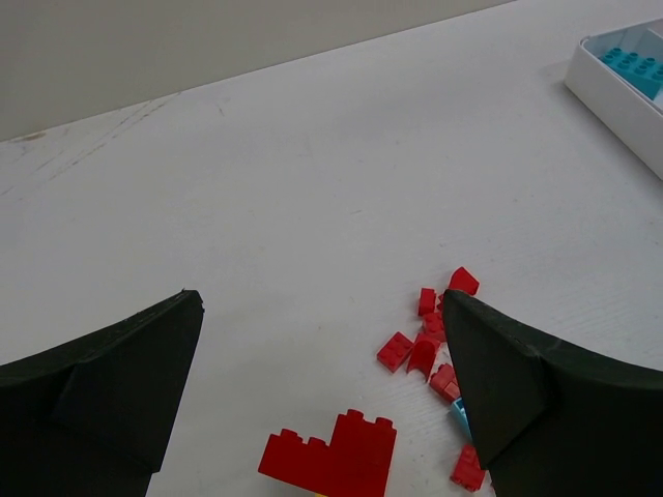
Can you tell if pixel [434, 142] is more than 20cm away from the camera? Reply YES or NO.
YES
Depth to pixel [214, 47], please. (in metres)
about 0.476m
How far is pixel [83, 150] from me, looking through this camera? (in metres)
about 0.467m
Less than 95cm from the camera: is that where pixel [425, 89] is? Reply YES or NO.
YES
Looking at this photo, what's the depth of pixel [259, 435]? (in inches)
about 10.6in
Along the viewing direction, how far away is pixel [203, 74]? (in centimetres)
about 49.8cm
